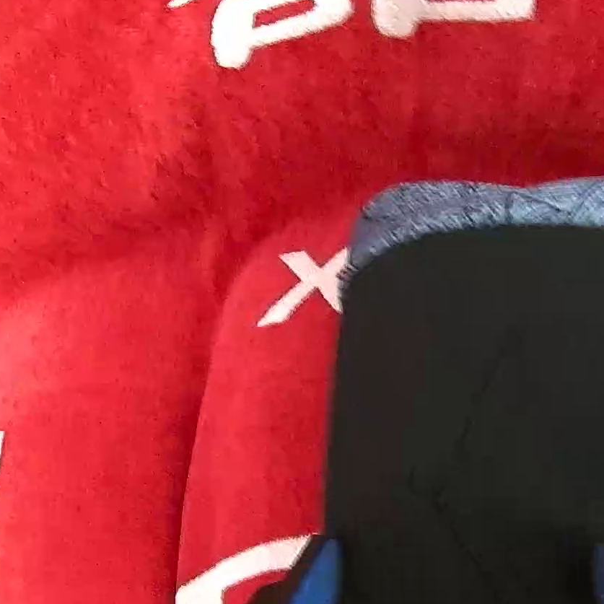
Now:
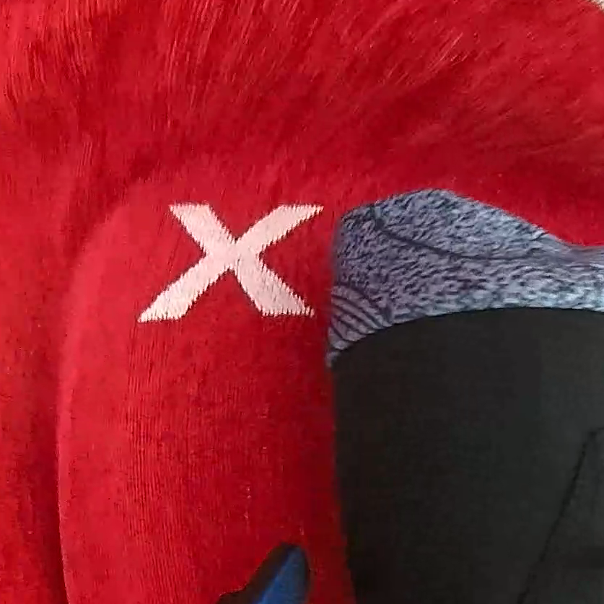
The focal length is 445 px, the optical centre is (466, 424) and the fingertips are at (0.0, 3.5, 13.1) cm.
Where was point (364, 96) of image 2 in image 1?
[403, 147]
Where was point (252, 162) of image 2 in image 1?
[332, 216]
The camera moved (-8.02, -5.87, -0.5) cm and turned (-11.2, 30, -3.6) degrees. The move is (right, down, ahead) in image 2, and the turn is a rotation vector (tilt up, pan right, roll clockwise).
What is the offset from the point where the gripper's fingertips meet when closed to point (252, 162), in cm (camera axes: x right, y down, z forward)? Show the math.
In image 1: (332, 216)
Lens distortion: large, but it has little effect on this depth
Corrected for the turn = (332, 216) rotated by (11.2, -30, 3.6) degrees = (-38, -53)
Shift in x = -38 - 252 = -290 px
Pixels from centre = -38 - 466 = -504 px
Depth = (focal length * move right - pixels from centre * move ahead) / shift = (445 * (-8.02) - (-504) * (-0.5)) / (-290) = (-3568.9 - 252) / (-290) = -3820.9 / (-290) = 13.2 cm
Right of the camera ~ -8.1 cm
Down from the camera ~ -9.9 cm
From the fingertips = (right, down, depth) - fingertips = (-8.1, -9.9, 13.2) - (0.0, 3.5, 13.1) = (-8.1, -13.4, 0.1) cm
Is that point where the fingertips would close? no
